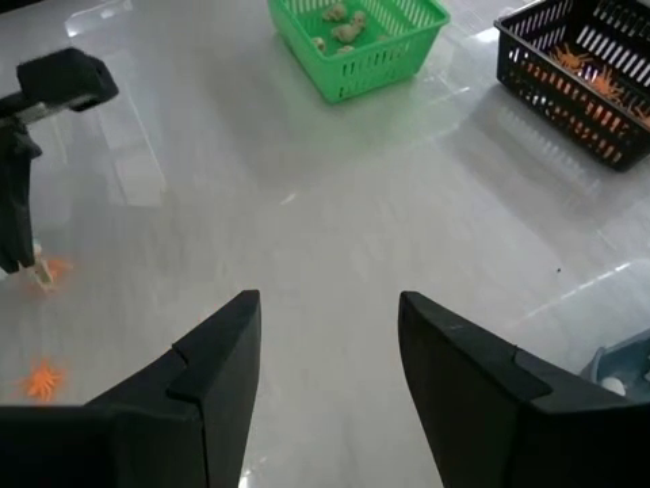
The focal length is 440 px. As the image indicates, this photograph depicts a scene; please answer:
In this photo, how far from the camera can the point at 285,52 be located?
0.417 metres

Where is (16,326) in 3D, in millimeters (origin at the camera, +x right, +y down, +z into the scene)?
(-204, 54, 278)

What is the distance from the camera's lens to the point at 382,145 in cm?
35.6

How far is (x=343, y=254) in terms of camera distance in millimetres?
307

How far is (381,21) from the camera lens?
41.7 centimetres

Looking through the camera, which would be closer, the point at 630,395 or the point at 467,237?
the point at 630,395

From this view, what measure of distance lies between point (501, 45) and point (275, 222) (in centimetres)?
22.8

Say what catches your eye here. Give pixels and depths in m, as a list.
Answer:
- small pale trinket [38,277]: 0.295 m

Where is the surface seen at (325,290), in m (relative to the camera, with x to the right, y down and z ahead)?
(0.000, 0.031, 0.292)

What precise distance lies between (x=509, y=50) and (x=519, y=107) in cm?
4.8

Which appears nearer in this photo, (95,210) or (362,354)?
(362,354)

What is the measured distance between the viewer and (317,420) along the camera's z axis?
0.251m

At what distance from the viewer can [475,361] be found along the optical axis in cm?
7.4

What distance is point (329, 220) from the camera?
320mm

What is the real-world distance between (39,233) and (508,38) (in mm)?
383

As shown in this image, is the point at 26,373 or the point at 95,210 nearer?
the point at 26,373

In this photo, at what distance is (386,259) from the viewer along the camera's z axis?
304mm

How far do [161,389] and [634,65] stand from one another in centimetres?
45.0
